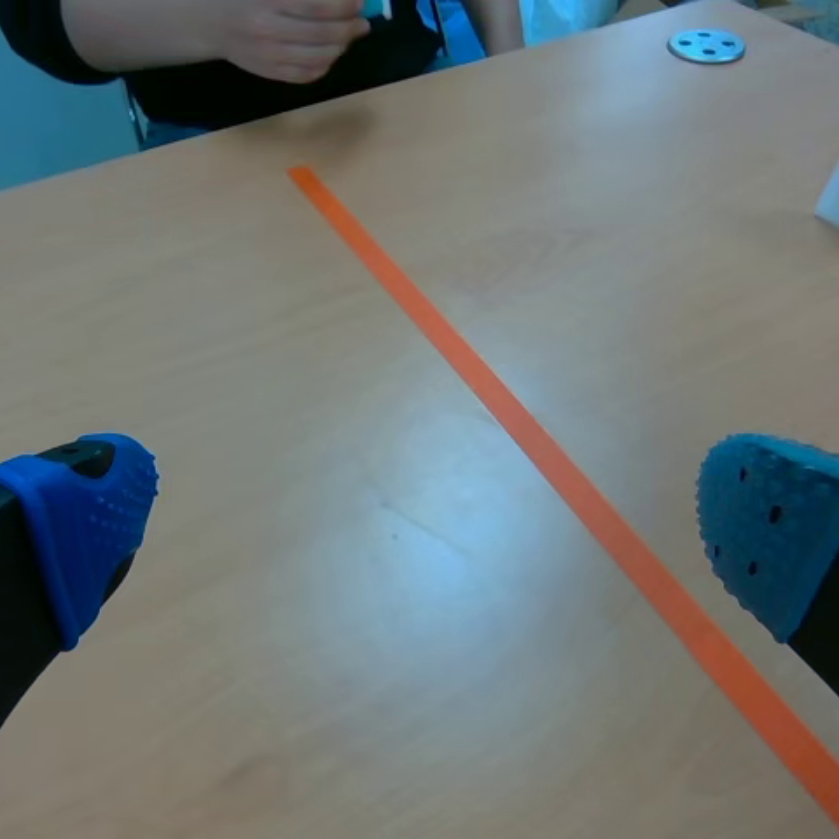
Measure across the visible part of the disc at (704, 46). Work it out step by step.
True size ~ 7.7 cm
Edges: (668, 46), (743, 46)
Size in the image = 743 - 668 = 75 px
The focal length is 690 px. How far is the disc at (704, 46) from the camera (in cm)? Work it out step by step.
Depth = focal length * true size / size in the image = 690 * 7.7 / 75 = 70.8 cm
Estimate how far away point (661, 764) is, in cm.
28.8
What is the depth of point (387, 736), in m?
0.298
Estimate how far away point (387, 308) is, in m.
0.470
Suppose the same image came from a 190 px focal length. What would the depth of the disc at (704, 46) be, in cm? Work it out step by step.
Depth = focal length * true size / size in the image = 190 * 7.7 / 75 = 19.5 cm
